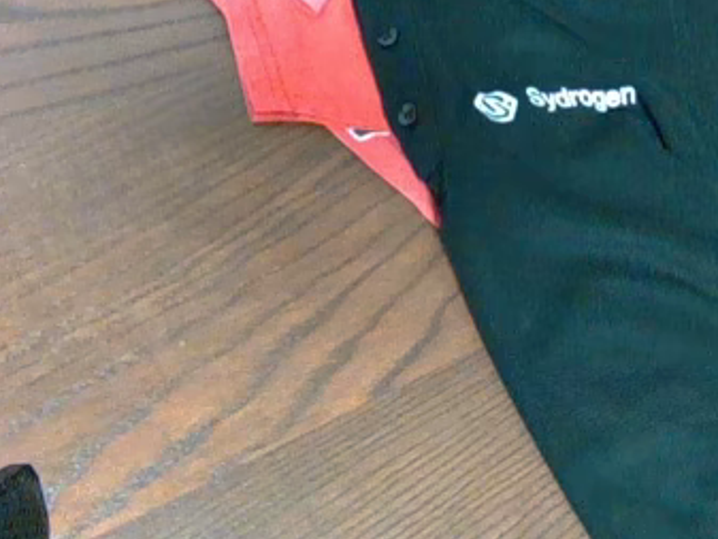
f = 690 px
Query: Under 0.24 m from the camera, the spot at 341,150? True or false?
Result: false
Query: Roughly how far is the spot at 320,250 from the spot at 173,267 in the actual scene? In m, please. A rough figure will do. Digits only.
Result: 0.07
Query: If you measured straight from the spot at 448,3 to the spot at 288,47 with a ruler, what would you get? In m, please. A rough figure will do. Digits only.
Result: 0.09
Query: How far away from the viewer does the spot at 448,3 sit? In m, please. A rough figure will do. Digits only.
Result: 0.36
